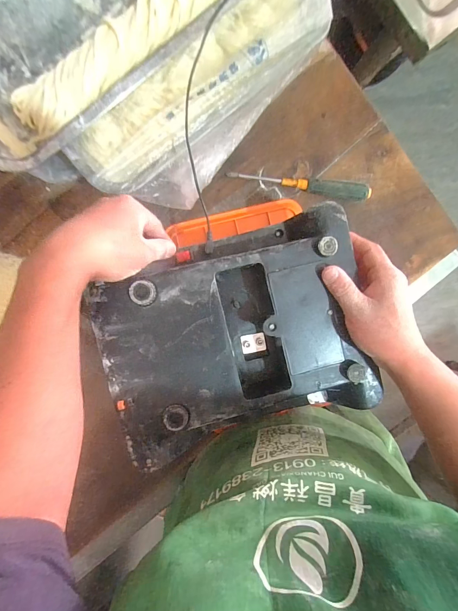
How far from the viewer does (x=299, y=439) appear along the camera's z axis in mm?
342

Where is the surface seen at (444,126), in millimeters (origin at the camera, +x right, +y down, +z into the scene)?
(922, -769, 1358)

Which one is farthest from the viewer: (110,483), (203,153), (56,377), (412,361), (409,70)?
(409,70)

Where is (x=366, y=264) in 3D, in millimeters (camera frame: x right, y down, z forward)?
(146, -43, 336)

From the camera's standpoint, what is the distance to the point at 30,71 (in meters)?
0.331

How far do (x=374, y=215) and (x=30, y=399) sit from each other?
18.18 inches

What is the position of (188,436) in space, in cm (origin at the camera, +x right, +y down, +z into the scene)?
(-4.5, 14.7, 35.6)

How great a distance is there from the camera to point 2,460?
0.224 m

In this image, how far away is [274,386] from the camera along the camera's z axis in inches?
14.83

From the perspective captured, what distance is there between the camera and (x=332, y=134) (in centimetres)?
44.3

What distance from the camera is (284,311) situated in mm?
337

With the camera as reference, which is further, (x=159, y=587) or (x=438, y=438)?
(x=438, y=438)

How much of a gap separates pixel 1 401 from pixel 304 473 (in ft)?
0.807

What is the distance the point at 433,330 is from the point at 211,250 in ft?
4.538

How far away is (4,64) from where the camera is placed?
12.88 inches

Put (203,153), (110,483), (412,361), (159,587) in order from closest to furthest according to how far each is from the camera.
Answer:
(159,587), (412,361), (203,153), (110,483)

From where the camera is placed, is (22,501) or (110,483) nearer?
(22,501)

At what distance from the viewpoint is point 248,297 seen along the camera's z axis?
1.211ft

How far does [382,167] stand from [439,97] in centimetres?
129.7

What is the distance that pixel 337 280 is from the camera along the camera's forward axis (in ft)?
1.059

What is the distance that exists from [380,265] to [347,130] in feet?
0.787

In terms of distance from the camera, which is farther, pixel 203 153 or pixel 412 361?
pixel 203 153

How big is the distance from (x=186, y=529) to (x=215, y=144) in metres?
0.359
